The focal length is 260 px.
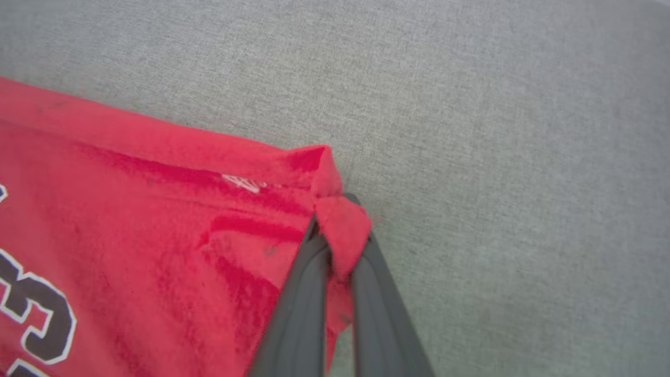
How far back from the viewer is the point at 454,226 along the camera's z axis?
0.483 ft

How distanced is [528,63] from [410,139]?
0.106 m

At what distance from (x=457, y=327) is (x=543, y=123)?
13.7 centimetres

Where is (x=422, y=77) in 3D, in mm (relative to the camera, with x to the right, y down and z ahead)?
(57, -73, 170)

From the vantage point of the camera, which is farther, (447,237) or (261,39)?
(261,39)

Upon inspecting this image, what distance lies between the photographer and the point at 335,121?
16.0 centimetres

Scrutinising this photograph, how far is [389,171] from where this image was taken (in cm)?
15.3

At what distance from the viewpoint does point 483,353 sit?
13.5 cm

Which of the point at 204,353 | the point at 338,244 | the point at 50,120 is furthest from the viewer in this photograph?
the point at 50,120

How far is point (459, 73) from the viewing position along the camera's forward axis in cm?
17.1

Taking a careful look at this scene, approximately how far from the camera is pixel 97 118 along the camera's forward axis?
15.6cm

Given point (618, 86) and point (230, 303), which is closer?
point (230, 303)

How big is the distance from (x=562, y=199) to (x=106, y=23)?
33.0cm

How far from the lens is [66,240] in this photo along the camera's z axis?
0.477 feet

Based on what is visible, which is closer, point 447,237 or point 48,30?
point 447,237

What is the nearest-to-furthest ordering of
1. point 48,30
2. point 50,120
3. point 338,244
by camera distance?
point 338,244, point 50,120, point 48,30

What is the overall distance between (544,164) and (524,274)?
69 mm

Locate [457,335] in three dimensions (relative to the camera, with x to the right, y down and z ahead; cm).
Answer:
(6.4, 7.7, 13.7)

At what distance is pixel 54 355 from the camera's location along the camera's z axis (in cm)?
13.3

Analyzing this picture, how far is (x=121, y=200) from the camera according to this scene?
150 mm

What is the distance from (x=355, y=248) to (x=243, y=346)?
0.323 ft

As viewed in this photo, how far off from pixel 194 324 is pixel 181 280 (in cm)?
2.4

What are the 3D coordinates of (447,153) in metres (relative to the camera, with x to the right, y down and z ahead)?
(0.067, -0.021, 0.157)
